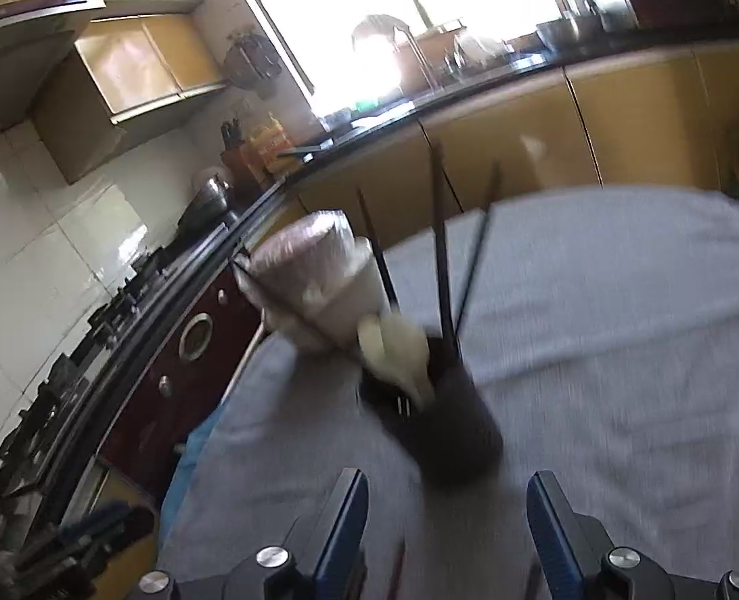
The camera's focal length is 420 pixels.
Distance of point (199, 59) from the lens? About 141.0 centimeters
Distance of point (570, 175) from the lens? About 105.8 centimeters
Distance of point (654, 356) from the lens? About 28.6 centimeters
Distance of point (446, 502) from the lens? About 28.9 centimeters
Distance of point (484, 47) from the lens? About 111.7 centimeters
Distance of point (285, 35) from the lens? About 151.4 centimeters
